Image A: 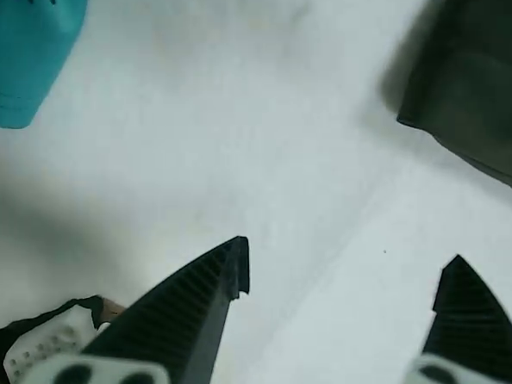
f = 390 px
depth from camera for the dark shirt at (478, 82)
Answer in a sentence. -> In this image, the depth of the dark shirt at (478, 82) is roughly 157 millimeters.
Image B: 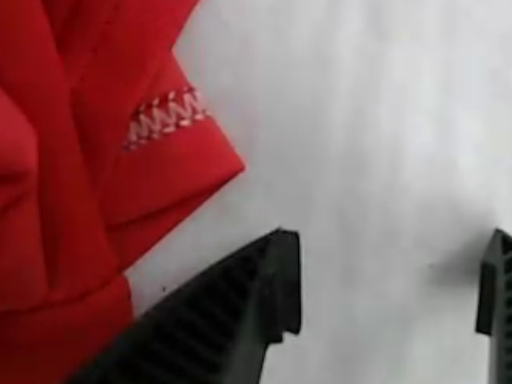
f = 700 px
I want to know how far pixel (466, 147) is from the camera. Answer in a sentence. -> From where the picture was taken, pixel (466, 147) is about 118 millimeters away.
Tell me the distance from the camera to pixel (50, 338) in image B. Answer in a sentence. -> The distance from the camera to pixel (50, 338) in image B is 133 millimeters.
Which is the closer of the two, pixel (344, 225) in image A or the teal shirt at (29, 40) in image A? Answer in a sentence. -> Of pixel (344, 225) in image A and the teal shirt at (29, 40) in image A, the camera is closer to the teal shirt at (29, 40) in image A.
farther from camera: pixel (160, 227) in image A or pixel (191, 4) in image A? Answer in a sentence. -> Out of pixel (160, 227) in image A and pixel (191, 4) in image A, the one further from the camera is pixel (160, 227) in image A.
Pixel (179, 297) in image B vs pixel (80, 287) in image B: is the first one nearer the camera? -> yes
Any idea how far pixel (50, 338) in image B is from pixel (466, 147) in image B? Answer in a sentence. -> A straight line from pixel (50, 338) in image B to pixel (466, 147) in image B would be 82 millimeters long.
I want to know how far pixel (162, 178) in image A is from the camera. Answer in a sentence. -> Relative to the camera, pixel (162, 178) in image A sits at a depth of 204 millimeters.
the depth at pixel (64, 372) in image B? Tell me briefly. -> The depth of pixel (64, 372) in image B is 137 millimeters.
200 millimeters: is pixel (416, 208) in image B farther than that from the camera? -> no
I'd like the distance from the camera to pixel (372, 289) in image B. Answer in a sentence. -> The scene depth at pixel (372, 289) in image B is 128 millimeters.
